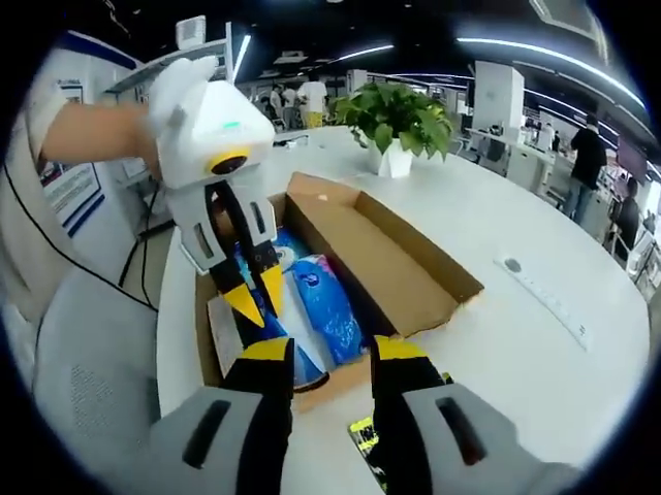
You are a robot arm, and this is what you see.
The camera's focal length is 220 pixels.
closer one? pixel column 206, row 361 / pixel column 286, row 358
Pixel column 286, row 358.
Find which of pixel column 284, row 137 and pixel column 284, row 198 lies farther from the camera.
Pixel column 284, row 137.
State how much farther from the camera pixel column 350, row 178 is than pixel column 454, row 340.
40.6cm.
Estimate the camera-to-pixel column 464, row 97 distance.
380.0cm.
